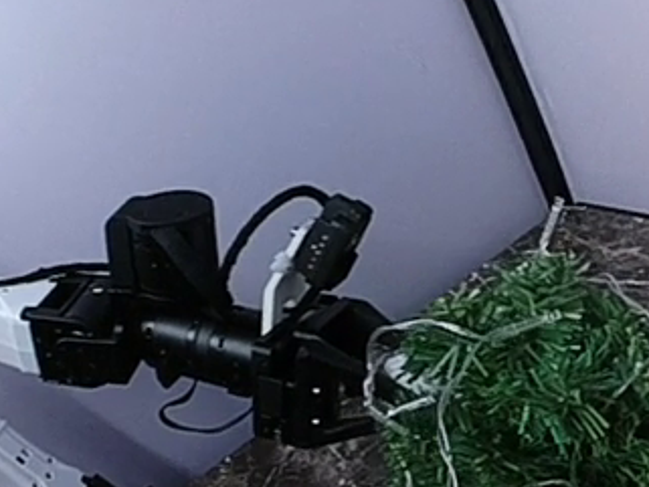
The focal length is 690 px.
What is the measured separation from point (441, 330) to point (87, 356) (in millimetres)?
267

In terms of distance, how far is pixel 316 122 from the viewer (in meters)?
0.866

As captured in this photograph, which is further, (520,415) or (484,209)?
(484,209)

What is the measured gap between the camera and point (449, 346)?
0.971ft

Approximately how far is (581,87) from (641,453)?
28.01 inches

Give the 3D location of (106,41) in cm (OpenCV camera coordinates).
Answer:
(-25.3, -23.1, 74.9)

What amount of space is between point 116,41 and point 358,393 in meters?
0.545

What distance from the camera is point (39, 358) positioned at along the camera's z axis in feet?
1.538

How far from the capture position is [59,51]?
2.393 feet

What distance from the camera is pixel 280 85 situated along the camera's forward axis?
0.840 m

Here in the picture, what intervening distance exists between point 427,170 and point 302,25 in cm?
26.3

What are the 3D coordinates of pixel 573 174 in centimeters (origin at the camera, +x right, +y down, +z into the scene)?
(36.6, -10.6, 97.9)

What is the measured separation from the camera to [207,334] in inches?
17.40

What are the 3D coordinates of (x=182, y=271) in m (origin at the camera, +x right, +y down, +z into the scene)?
(-0.089, 0.017, 0.431)

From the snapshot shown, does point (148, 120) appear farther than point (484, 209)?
No

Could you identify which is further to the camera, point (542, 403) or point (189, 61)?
point (189, 61)

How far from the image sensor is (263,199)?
0.853m

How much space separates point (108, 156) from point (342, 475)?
43.8 centimetres

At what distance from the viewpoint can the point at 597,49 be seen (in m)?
0.795

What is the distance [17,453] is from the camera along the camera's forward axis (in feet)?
1.856

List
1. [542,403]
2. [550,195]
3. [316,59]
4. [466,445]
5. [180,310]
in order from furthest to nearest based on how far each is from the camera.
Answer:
1. [550,195]
2. [316,59]
3. [180,310]
4. [466,445]
5. [542,403]

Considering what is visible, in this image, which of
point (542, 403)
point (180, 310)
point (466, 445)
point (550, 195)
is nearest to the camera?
point (542, 403)

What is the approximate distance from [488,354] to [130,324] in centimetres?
27.0
